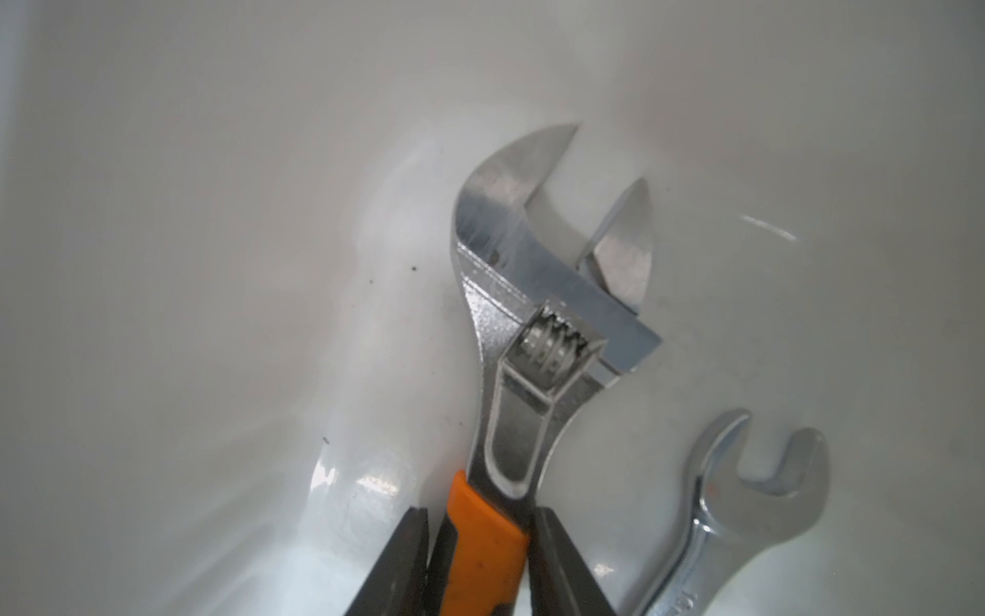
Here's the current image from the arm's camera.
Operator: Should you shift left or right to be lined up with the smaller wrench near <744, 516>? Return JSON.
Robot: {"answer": "right"}
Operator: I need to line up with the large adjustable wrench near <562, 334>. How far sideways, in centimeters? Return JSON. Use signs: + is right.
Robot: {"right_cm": 2.0}
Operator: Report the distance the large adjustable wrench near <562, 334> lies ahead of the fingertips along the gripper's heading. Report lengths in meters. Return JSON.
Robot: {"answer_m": 0.014}
